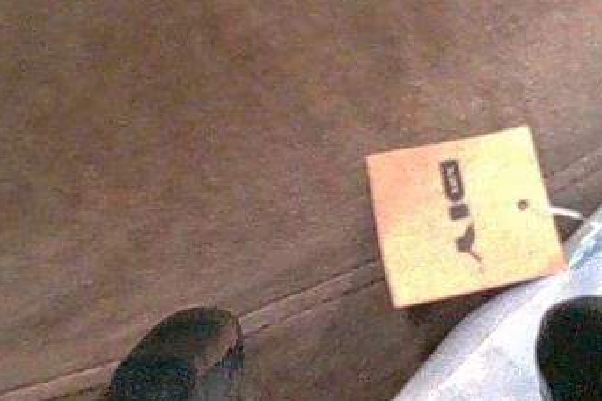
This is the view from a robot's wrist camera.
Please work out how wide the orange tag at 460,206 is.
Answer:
Around 4.5 centimeters
